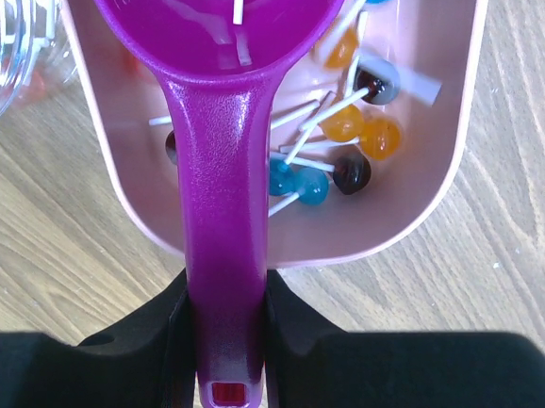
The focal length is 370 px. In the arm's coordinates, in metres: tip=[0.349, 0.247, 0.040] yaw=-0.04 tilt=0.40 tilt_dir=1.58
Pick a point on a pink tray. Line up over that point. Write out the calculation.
Pink tray: at (428, 31)
Where the gripper would land: (230, 268)
Gap right in the picture ≈ 0.064 m
Gap up in the picture ≈ 0.085 m
Picture right, in the arm's axes = (cos(yaw), sin(yaw)) = (cos(-0.04), sin(-0.04)) = (0.999, -0.040)
Picture up, in the arm's axes = (-sin(yaw), cos(yaw)) = (0.040, 0.999)
Move = gap right × picture right + gap up × picture up = 0.064 × (0.999, -0.040) + 0.085 × (0.040, 0.999) = (0.067, 0.082) m
Target = tip + move = (0.349, 0.247) + (0.067, 0.082) = (0.416, 0.329) m
Distance to move = √(0.067² + 0.082²) = 0.106 m
Already lined up (within 0.02 m)? 0.106 ≥ 0.02, so no
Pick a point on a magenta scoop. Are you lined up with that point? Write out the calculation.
Magenta scoop: at (219, 69)
Where the gripper would land: (230, 268)
Gap right in the picture ≈ 0.002 m
Gap up in the picture ≈ 0.077 m
Picture right, in the arm's axes = (cos(yaw), sin(yaw)) = (cos(-0.04), sin(-0.04)) = (0.999, -0.040)
Picture up, in the arm's axes = (-sin(yaw), cos(yaw)) = (0.040, 0.999)
Move = gap right × picture right + gap up × picture up = 0.002 × (0.999, -0.040) + 0.077 × (0.040, 0.999) = (0.005, 0.077) m
Target = tip + move = (0.349, 0.247) + (0.005, 0.077) = (0.354, 0.324) m
Distance to move = √(0.005² + 0.077²) = 0.077 m
Lined up (within 0.02 m)? 0.077 ≥ 0.02, so no
